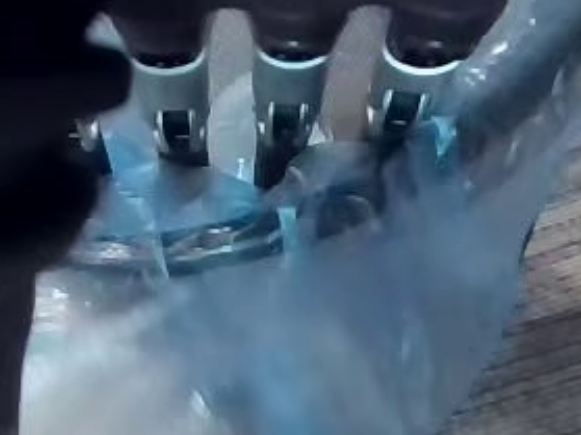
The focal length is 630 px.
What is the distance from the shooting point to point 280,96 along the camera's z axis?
0.625 ft

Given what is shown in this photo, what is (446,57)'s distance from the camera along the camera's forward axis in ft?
0.494

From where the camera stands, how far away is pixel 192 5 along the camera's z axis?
10.4cm

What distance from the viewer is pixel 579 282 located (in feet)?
1.424

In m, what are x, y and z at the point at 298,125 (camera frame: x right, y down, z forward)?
(0.002, -0.026, 0.196)

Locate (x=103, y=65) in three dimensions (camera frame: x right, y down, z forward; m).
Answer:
(-0.017, -0.014, 0.060)

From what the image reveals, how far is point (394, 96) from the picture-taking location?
0.178 meters

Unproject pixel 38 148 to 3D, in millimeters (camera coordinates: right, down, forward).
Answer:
(-22, -6, 56)

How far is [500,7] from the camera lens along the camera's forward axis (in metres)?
0.115

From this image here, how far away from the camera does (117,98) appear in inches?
2.61

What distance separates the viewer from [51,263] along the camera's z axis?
62 mm

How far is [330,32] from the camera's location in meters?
0.163
